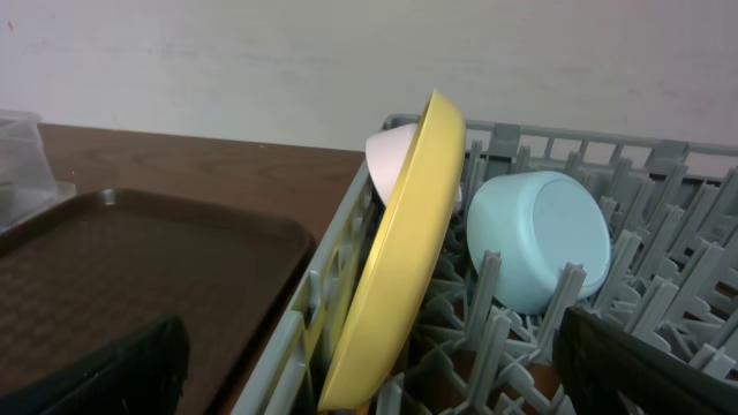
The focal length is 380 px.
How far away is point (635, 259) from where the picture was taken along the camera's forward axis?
0.364 m

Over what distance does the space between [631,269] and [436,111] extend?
0.307 meters

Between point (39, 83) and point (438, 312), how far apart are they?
771mm

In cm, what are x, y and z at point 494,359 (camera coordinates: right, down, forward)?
(7.5, 9.0, 21.8)

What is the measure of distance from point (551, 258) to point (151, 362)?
0.824 ft

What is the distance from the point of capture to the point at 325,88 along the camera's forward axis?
22.54 inches

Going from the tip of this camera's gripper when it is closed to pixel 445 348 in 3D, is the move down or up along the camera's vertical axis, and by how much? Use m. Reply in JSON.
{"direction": "down", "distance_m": 0.069}

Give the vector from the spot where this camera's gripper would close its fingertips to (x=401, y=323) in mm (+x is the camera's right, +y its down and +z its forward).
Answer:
(14, 10, 46)

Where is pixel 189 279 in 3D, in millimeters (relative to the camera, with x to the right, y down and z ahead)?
(-164, 69, 347)

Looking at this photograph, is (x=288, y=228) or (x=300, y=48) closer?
(x=288, y=228)

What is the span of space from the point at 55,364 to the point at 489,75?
1.853 ft

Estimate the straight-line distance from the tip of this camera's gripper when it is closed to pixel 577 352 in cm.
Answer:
5.0

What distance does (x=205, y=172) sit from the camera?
541 mm

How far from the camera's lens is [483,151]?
0.479 m

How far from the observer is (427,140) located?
0.514ft

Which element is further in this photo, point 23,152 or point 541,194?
point 23,152

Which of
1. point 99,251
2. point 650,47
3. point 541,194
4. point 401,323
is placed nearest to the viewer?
point 401,323

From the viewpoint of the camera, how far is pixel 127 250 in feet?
1.246

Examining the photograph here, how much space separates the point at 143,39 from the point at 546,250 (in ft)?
2.091

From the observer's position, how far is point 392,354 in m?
0.147

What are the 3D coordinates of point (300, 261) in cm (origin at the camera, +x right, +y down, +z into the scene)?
(-6.5, 5.5, 37.3)

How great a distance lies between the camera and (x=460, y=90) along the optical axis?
0.546m

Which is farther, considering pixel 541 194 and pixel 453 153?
pixel 541 194

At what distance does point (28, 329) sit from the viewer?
0.291m

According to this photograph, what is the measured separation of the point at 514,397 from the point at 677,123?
0.504m

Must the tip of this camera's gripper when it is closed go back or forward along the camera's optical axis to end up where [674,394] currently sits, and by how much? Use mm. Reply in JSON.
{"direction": "back", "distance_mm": 34}

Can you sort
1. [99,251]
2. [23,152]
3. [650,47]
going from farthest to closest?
[650,47] > [23,152] > [99,251]
